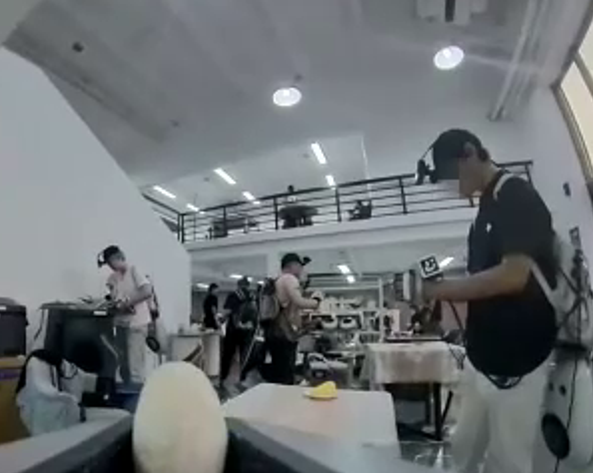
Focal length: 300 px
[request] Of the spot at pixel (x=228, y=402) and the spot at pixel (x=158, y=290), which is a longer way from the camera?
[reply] The spot at pixel (x=158, y=290), I'd say.
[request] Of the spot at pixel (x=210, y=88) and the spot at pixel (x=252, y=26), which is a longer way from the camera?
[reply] The spot at pixel (x=210, y=88), I'd say.
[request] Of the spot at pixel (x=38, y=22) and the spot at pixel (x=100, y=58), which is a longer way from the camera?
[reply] The spot at pixel (x=100, y=58), I'd say.
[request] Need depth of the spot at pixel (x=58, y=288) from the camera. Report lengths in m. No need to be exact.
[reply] About 2.1 m from the camera.
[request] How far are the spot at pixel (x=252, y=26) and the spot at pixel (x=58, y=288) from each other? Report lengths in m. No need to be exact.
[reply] Best guess: 5.1 m.
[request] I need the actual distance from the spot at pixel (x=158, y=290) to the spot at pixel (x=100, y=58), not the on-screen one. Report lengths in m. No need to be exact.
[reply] Roughly 4.7 m in a straight line.
